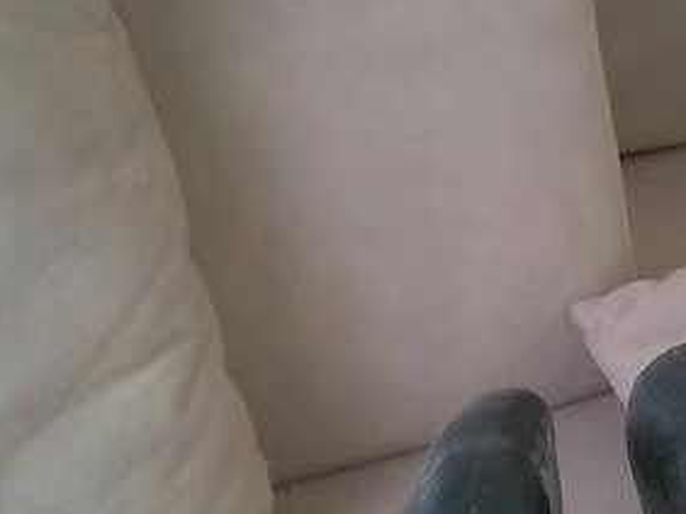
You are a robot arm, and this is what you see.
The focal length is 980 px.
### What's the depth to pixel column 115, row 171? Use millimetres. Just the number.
569

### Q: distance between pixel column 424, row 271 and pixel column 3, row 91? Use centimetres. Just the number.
28.5

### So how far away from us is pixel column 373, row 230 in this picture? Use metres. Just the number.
0.671

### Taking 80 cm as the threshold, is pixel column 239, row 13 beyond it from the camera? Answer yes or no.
no

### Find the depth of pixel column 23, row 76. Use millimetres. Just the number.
537

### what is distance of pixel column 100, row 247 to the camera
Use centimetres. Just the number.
56.0

